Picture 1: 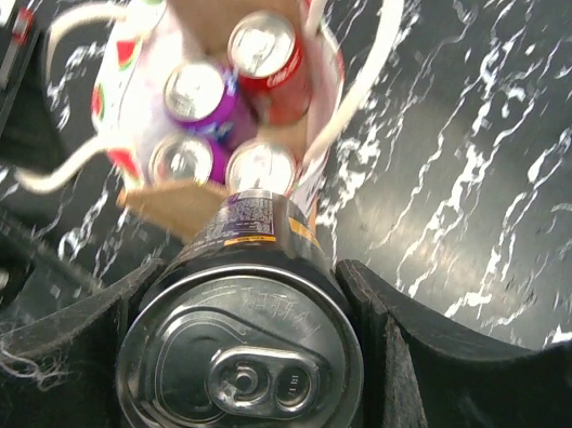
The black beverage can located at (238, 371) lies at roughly nine centimetres from the camera.
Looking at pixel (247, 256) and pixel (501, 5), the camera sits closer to pixel (247, 256).
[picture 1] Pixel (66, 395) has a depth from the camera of seven centimetres.
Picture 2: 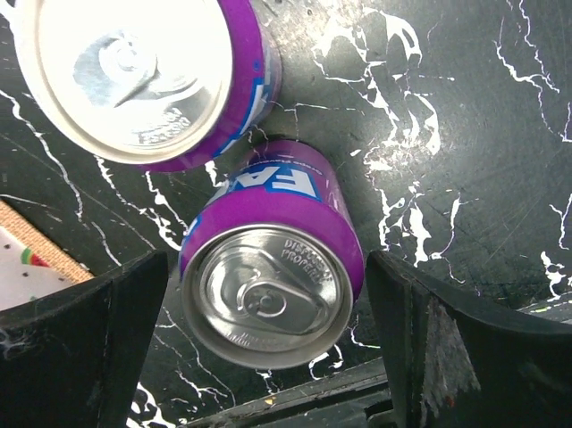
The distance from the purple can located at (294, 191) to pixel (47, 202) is twenty centimetres.
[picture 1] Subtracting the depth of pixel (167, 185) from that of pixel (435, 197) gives twelve centimetres.
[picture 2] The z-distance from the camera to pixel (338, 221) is eleven centimetres.
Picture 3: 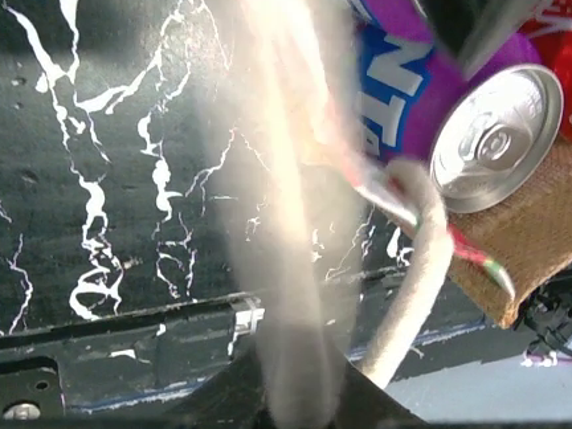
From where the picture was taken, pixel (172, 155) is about twenty-six centimetres away.
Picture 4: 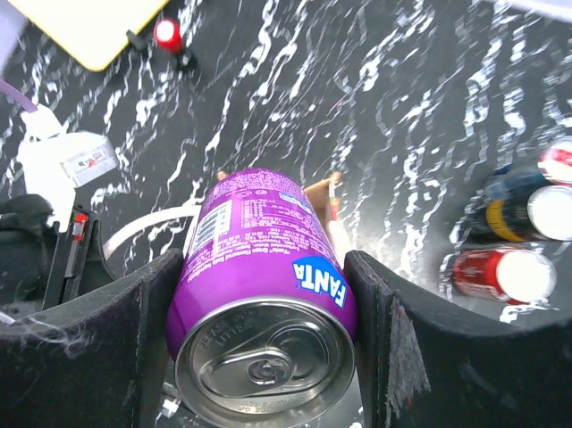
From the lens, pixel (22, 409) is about six centimetres away.
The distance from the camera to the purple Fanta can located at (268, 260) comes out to eleven centimetres.
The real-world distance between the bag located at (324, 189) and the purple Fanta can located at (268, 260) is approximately twenty-seven centimetres.
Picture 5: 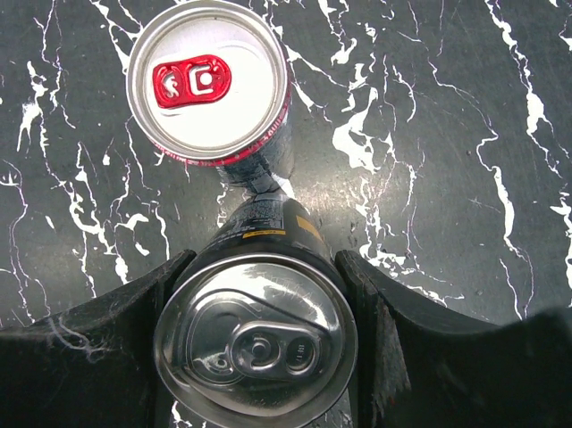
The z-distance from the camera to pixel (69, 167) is twenty-five centimetres.
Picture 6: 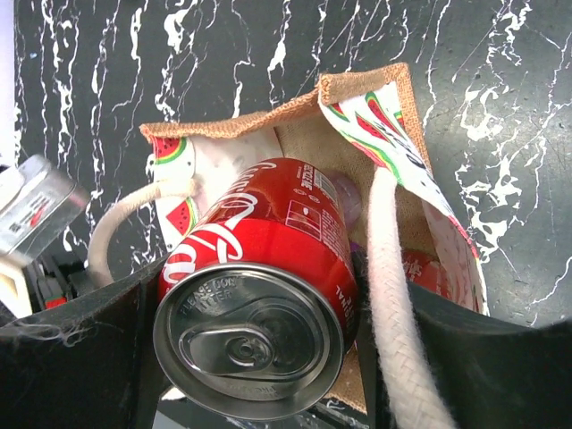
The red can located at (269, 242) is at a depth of ten centimetres.
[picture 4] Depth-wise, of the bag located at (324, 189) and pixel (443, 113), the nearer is the bag located at (324, 189).
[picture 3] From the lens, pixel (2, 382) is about thirty centimetres away.
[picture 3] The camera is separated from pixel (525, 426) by three centimetres.
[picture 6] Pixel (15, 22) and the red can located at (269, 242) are fifty-six centimetres apart.
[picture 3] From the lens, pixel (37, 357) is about thirty centimetres away.
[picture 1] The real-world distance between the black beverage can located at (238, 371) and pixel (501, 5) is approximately forty-eight centimetres.
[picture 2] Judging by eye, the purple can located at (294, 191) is eleven centimetres from the camera.
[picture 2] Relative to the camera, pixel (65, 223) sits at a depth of twenty-three centimetres.
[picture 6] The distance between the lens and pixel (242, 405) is eleven centimetres.
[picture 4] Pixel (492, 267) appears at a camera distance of thirty-seven centimetres.
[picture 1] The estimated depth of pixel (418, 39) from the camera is forty-five centimetres.
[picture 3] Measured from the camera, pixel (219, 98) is twenty-five centimetres away.
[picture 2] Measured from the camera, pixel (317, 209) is eleven centimetres away.
